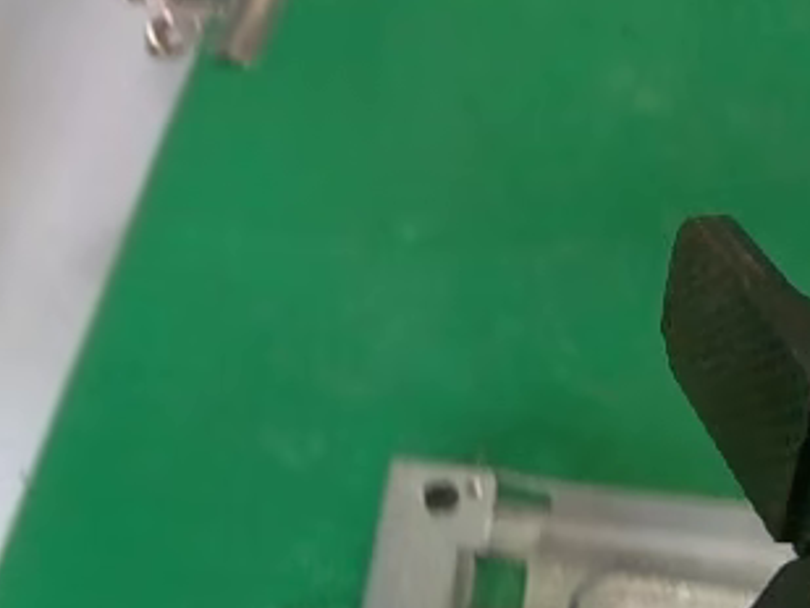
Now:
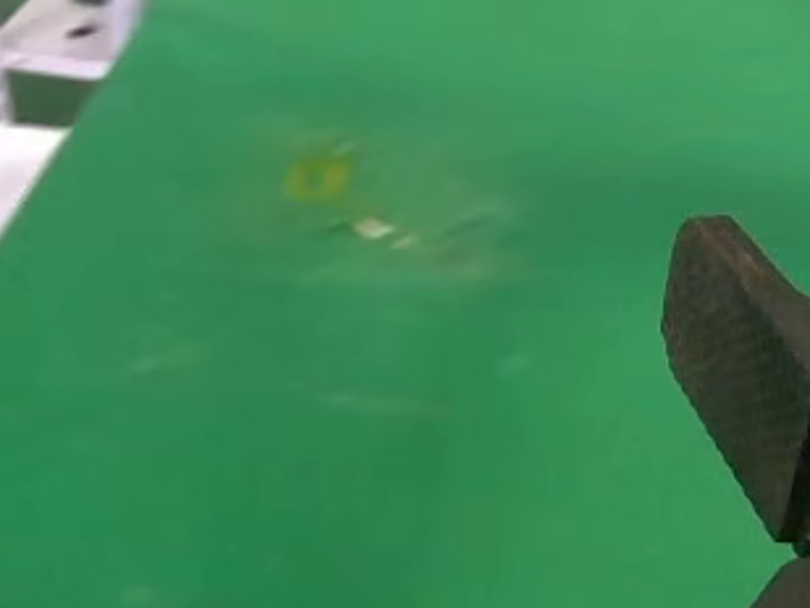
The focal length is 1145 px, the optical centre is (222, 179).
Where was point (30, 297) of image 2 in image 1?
out of view
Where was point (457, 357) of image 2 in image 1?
out of view
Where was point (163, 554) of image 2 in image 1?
[630, 36]
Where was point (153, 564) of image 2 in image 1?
[620, 48]
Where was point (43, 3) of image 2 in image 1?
out of view
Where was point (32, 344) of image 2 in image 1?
out of view
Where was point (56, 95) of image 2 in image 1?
out of view
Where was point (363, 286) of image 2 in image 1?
out of view
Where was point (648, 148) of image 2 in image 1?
out of view
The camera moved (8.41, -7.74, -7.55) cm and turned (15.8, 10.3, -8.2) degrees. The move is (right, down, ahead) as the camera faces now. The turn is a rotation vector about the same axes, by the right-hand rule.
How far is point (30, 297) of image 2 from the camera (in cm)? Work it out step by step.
Same point in image 1: out of view, so can't triangulate
Depth ~ 57.3 cm
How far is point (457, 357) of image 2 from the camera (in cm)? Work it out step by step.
Same point in image 1: out of view, so can't triangulate
Depth ~ 53.3 cm
